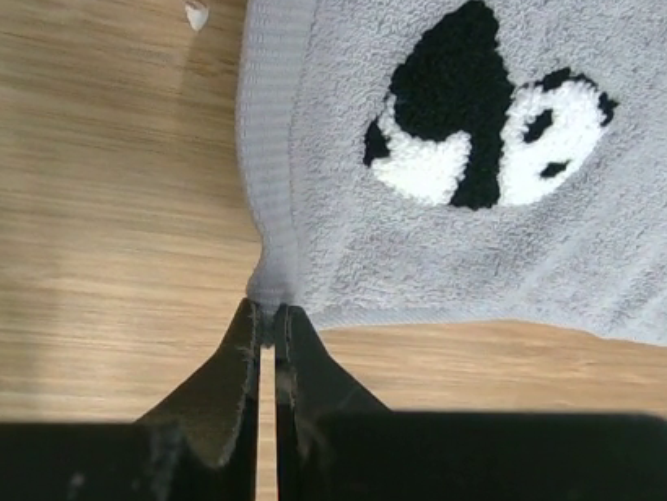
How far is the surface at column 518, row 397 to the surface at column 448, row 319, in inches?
approx. 2.7 inches
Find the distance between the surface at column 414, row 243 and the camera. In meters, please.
approx. 0.186 meters
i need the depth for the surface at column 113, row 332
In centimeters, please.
approx. 18.4 centimeters
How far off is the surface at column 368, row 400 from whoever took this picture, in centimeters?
approx. 8.9 centimeters
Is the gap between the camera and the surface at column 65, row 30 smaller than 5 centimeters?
no
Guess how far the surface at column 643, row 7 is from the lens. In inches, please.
approx. 6.1 inches
